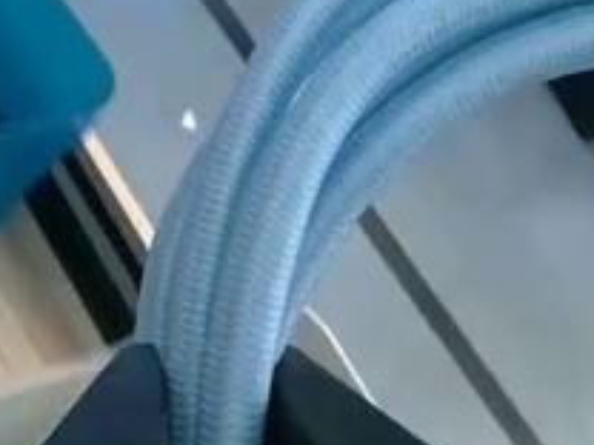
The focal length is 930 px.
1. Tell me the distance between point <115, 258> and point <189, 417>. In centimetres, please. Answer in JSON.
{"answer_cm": 21.1}
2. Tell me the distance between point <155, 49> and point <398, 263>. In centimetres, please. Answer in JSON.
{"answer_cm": 64.4}
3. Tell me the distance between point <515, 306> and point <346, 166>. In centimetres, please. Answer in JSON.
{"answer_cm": 195.3}
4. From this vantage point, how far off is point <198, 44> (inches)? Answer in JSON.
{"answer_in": 77.1}
